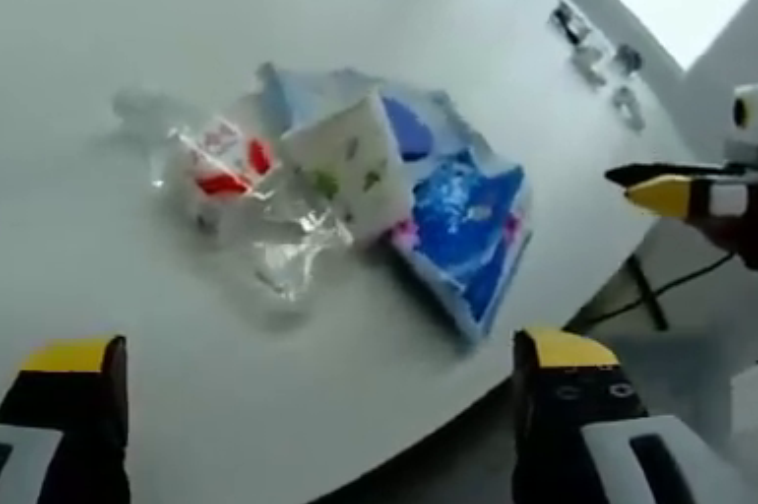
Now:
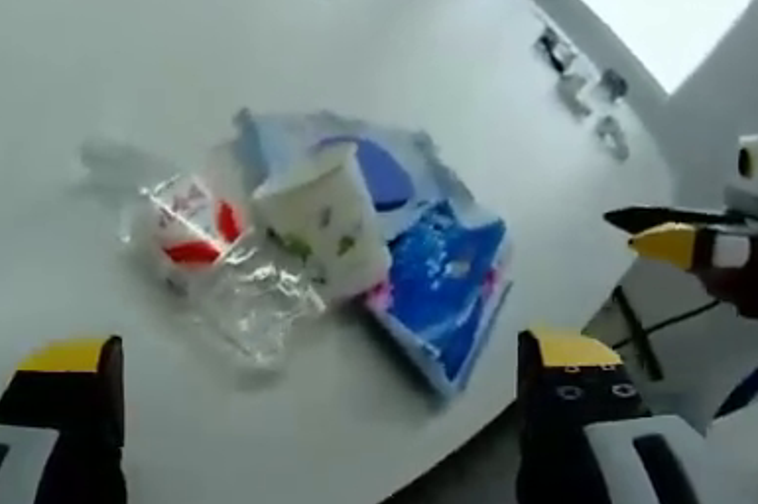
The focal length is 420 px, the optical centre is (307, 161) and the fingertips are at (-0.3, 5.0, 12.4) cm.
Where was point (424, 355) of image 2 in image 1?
[449, 291]
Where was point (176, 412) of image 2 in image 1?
[200, 358]
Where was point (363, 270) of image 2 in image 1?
[388, 207]
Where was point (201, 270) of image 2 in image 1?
[233, 203]
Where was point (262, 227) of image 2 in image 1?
[290, 164]
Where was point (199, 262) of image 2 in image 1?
[231, 193]
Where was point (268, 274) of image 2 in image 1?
[296, 209]
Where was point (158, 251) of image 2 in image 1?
[191, 185]
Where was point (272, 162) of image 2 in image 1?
[295, 113]
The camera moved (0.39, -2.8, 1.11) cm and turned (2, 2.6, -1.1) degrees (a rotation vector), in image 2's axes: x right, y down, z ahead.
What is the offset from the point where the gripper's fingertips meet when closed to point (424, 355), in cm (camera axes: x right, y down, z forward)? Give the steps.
In image 1: (449, 291)
Lens distortion: too large to triangulate
Estimated depth ≈ 24.2 cm
Right of the camera ≈ 7.5 cm
Down from the camera ≈ 12.5 cm
From the fingertips = (right, down, depth) - fingertips = (7.5, 12.5, 24.2) - (-0.3, 5.0, 12.4) = (7.8, 7.5, 11.8) cm
Would closing now pinch that exact spot? no
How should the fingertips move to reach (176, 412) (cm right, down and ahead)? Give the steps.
In image 1: (200, 358)
Lens distortion: too large to triangulate
Estimated depth ≈ 19.2 cm
Right of the camera ≈ -7.2 cm
Down from the camera ≈ 13.8 cm
From the fingertips = (right, down, depth) - fingertips = (-7.2, 13.8, 19.2) - (-0.3, 5.0, 12.4) = (-6.9, 8.8, 6.8) cm
Would closing now pinch that exact spot? no
